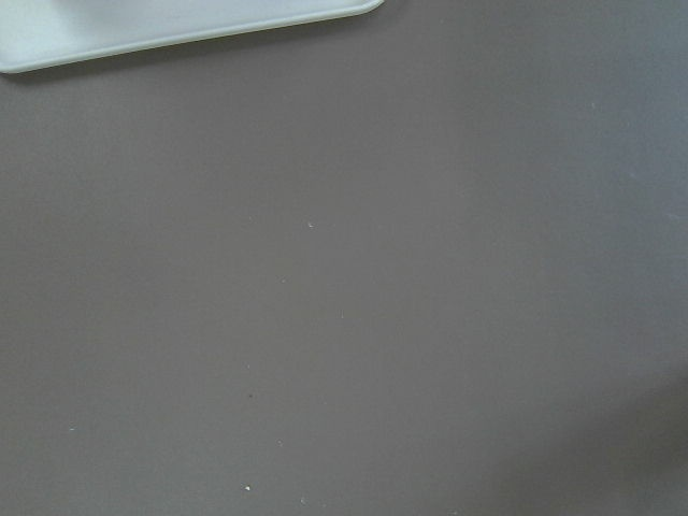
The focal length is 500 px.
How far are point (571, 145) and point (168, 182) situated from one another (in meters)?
0.277

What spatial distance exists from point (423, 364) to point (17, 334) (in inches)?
10.97

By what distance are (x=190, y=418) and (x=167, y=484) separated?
0.152 ft

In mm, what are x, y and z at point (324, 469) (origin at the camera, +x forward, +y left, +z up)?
(333, 14, -139)

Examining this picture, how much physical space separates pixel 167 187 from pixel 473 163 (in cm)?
21.1

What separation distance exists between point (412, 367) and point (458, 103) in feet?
0.598

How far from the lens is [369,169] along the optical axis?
1.124ft

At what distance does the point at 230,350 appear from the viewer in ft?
1.112

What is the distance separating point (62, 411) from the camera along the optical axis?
0.340 metres

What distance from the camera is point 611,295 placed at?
33.4 centimetres

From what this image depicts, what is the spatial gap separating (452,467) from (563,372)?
3.83 inches

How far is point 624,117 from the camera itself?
340 millimetres

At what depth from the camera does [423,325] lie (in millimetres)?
336

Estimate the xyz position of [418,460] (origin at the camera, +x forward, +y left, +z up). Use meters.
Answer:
(0.332, -0.049, -0.133)

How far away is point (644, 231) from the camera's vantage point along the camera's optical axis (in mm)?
335

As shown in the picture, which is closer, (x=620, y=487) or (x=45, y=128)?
(x=620, y=487)

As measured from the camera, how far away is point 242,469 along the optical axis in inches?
13.18

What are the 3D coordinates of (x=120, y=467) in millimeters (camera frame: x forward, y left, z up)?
(337, 151, -139)

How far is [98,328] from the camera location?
342 millimetres
